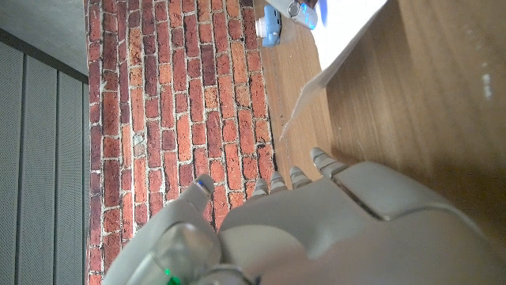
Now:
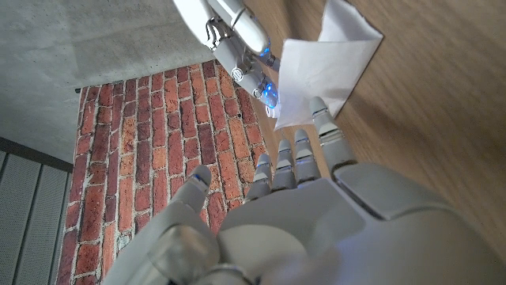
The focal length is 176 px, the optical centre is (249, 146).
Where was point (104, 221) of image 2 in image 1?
[121, 122]
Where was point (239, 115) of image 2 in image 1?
[242, 40]
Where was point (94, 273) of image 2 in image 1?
[117, 159]
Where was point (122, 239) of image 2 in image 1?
[137, 137]
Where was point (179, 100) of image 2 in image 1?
[183, 15]
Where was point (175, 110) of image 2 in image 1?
[179, 26]
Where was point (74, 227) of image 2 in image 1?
[97, 123]
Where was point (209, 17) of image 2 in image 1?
out of view
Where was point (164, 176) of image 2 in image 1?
[170, 92]
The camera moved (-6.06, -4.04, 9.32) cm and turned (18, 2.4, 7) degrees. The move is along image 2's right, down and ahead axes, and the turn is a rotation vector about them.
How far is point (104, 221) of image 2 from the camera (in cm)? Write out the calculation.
Same point in image 1: (121, 122)
Lens distortion: small, but non-square pixels can throw off triangulation
Estimated depth: about 67.3 cm
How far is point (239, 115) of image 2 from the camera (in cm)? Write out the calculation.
Same point in image 1: (242, 40)
Lens distortion: small, but non-square pixels can throw off triangulation
Estimated depth: about 81.0 cm
